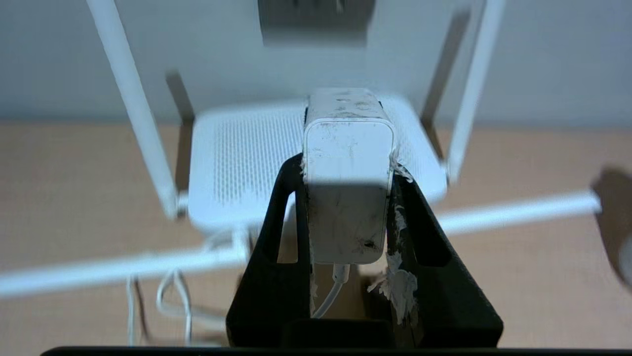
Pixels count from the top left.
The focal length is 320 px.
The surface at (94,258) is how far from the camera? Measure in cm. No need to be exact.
29 centimetres
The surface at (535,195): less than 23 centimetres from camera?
No
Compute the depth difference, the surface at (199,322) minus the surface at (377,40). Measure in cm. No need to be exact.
-6 centimetres
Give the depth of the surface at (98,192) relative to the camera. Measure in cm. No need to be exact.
33 centimetres
